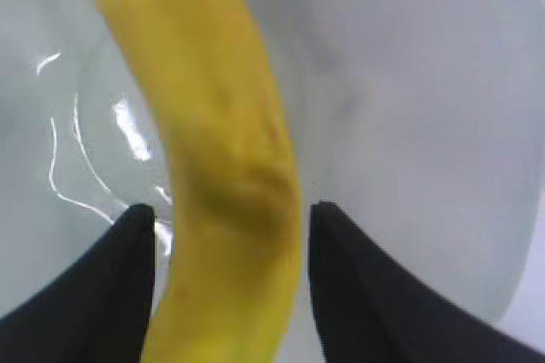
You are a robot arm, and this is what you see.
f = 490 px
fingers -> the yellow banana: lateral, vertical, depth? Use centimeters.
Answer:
left by 1.8 cm, then up by 5.3 cm, then forward by 4.5 cm
